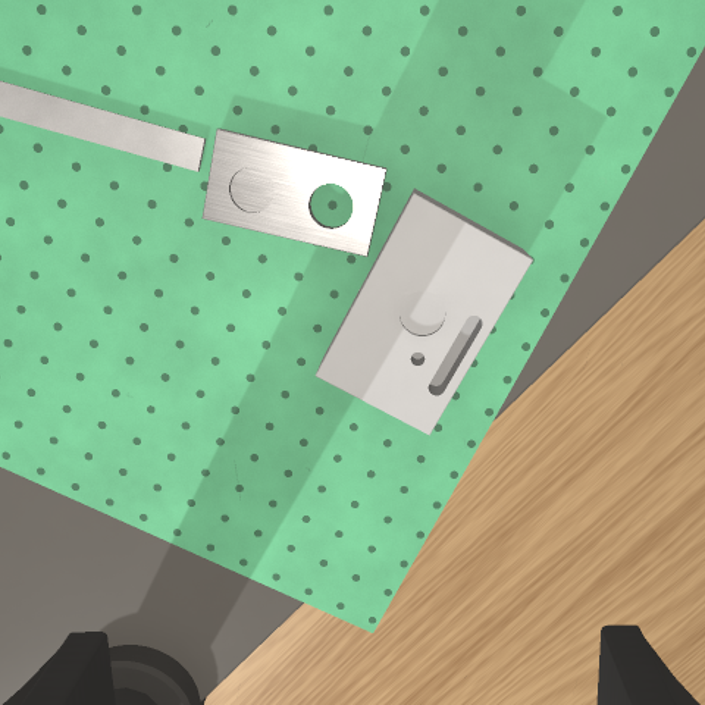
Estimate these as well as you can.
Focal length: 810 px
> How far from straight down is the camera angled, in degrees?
16
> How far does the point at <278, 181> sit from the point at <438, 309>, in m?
0.12
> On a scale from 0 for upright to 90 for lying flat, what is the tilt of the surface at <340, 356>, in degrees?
90
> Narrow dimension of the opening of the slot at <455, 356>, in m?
0.01
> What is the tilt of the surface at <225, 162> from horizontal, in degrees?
0
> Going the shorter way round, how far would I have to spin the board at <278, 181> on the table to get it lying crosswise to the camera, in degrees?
12
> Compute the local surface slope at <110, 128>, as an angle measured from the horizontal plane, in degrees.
0
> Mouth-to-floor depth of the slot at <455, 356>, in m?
0.02
